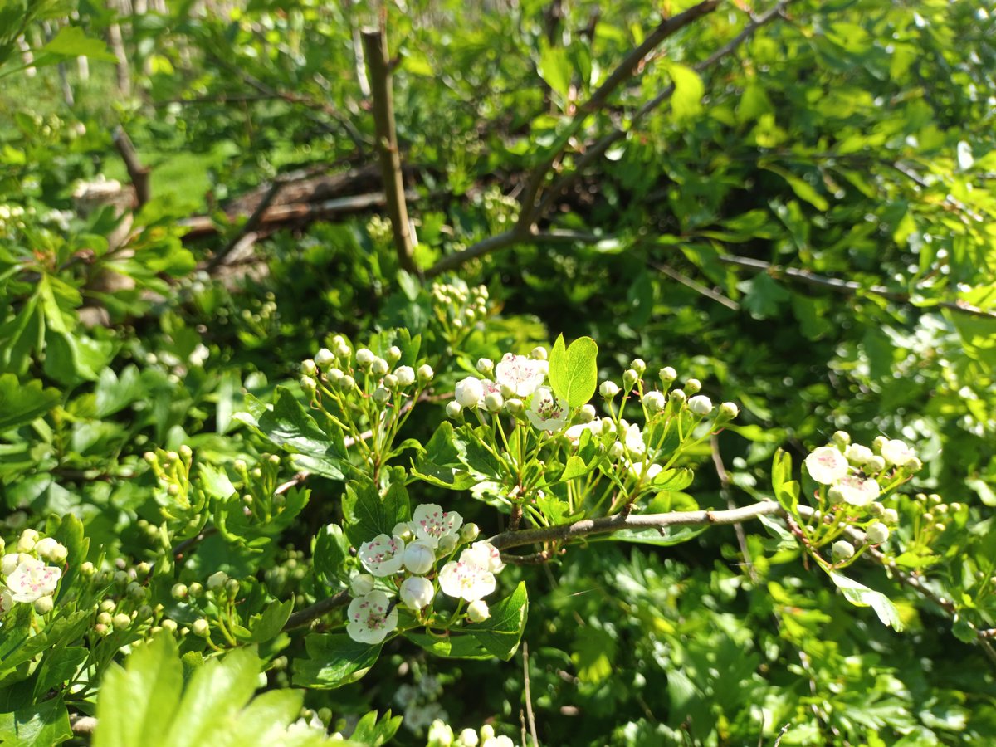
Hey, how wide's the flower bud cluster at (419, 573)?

6 cm.

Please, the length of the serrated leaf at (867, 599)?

3 cm.

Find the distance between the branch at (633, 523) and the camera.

27 cm.

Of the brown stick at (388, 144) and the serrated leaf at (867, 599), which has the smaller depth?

The serrated leaf.

